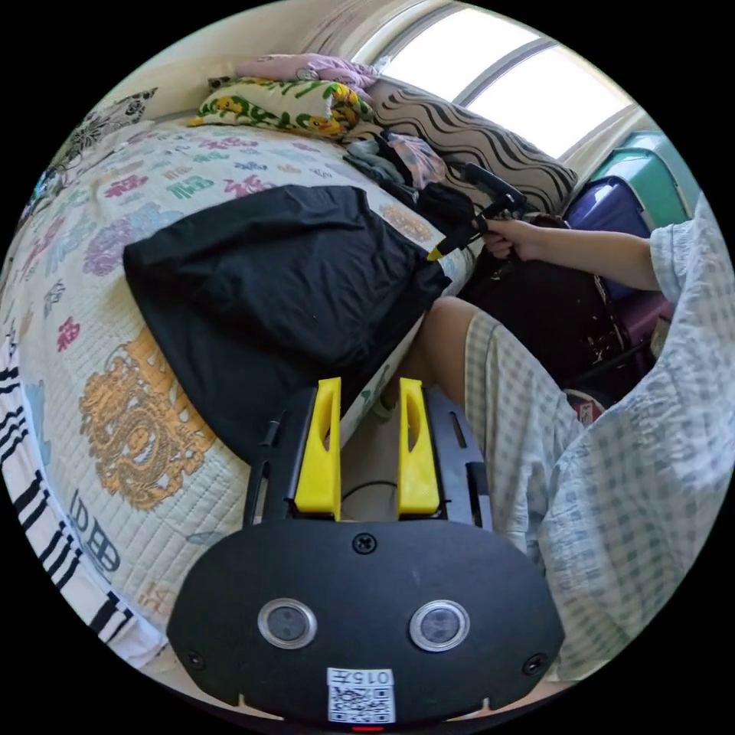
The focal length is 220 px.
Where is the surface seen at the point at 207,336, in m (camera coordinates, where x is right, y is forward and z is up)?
(-0.171, 0.187, 0.041)

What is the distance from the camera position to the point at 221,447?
0.535 ft

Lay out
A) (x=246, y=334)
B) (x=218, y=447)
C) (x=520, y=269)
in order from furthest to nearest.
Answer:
(x=520, y=269)
(x=246, y=334)
(x=218, y=447)

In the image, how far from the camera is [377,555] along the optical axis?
43 mm

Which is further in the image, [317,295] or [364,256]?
[364,256]

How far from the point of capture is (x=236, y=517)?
0.152 metres

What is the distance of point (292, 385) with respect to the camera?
0.216 meters

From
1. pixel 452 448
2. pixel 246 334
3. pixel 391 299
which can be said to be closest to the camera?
pixel 452 448

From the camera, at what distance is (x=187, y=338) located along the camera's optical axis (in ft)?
0.573

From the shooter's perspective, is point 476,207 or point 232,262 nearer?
point 232,262

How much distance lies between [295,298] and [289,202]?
200mm

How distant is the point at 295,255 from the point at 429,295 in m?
0.267

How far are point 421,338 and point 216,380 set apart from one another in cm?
33.7

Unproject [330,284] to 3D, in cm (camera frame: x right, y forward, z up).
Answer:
(-5.5, 28.1, 12.6)

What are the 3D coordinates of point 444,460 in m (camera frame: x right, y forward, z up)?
(0.028, 0.074, -0.032)

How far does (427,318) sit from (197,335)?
0.368m

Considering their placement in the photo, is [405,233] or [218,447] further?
[405,233]

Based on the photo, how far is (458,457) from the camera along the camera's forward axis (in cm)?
7.5

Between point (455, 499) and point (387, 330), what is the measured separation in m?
0.283

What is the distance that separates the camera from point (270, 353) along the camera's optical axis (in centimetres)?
21.6

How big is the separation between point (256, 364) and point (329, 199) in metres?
0.378

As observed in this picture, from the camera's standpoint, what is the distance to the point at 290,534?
4.6 centimetres

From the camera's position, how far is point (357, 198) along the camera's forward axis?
404mm
